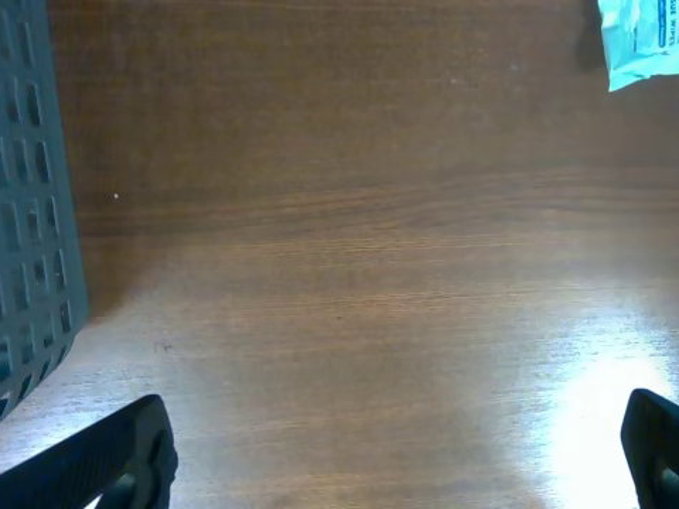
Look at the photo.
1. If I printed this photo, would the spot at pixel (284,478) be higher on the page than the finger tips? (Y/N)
N
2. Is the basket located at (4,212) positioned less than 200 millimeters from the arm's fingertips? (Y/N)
N
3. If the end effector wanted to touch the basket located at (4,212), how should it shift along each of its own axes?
left by 234 millimeters / down by 23 millimeters / forward by 181 millimeters
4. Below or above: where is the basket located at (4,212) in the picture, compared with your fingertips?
above
